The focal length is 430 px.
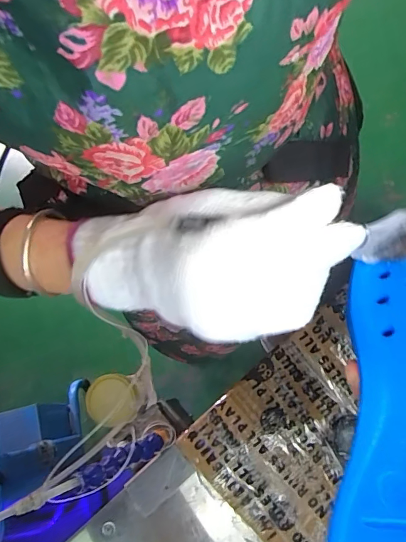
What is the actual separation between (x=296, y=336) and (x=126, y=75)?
17.68 inches

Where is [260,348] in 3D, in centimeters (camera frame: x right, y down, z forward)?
(17.3, 23.2, 126.1)

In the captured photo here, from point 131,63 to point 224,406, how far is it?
469mm

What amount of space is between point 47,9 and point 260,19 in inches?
3.01

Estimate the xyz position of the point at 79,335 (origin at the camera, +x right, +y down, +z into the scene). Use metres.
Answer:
(-0.440, 0.230, 1.533)

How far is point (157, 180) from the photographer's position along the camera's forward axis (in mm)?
237

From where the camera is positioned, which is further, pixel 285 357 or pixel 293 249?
pixel 285 357

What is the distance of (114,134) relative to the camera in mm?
193

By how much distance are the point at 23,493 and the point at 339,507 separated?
2.978 ft

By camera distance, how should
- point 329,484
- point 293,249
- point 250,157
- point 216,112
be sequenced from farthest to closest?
point 329,484, point 250,157, point 293,249, point 216,112

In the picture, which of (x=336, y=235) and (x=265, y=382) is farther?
(x=265, y=382)

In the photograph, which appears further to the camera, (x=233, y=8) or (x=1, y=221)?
(x=1, y=221)

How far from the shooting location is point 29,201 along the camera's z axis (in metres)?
0.415

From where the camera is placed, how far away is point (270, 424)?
534 mm

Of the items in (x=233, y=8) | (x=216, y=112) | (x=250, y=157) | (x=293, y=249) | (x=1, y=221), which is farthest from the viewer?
(x=1, y=221)

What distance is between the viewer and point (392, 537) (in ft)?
0.624

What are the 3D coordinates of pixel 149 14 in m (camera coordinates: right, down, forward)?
(-0.017, -0.083, 0.146)

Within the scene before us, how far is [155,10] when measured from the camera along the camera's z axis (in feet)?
0.476

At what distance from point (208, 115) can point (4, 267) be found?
0.179 m

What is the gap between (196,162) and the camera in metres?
0.234

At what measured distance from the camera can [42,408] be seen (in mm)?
1149

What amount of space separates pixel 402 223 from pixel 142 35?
183 mm

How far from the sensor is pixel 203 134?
8.30 inches
